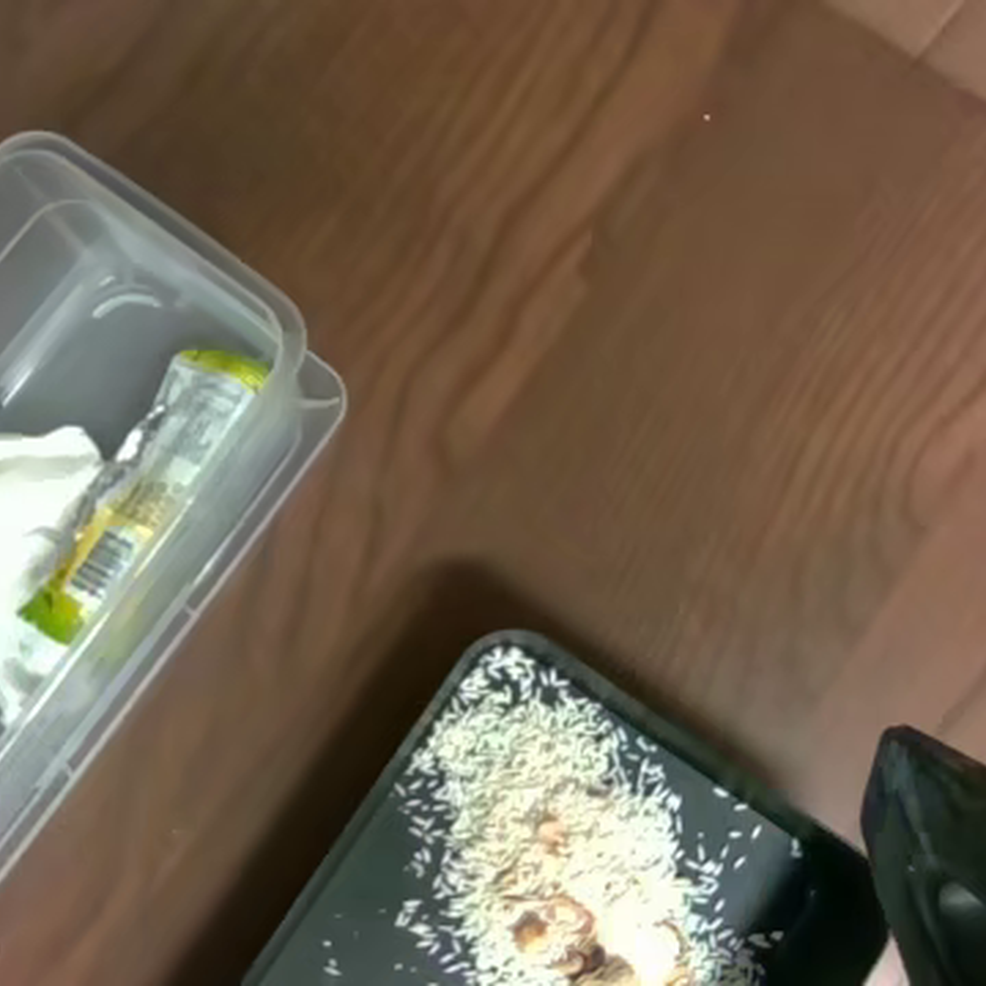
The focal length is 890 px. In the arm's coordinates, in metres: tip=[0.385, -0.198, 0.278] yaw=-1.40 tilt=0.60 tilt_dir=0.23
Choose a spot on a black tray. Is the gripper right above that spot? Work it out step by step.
Black tray: pixel (795, 891)
Spot straight below the gripper: (438, 686)
Gap right in the image ≈ 0.146 m
Gap up in the image ≈ -0.082 m
Image right, in the arm's axes = (cos(yaw), sin(yaw)) = (cos(-1.40), sin(-1.40)) = (0.170, -0.985)
Image up, in the arm's axes = (-sin(yaw), cos(yaw)) = (0.985, 0.170)
Move = gap right * image right + gap up * image up = 0.146 * (0.170, -0.985) + (-0.082) * (0.985, 0.170) = (-0.056, -0.158) m
Target = tip + move = (0.385, -0.198) + (-0.056, -0.158) = (0.329, -0.356) m
Distance to move = sqrt((-0.056)^2 + (-0.158)^2) = 0.168 m
Lined up (within 0.02 m)? 0.168 >= 0.02, so no
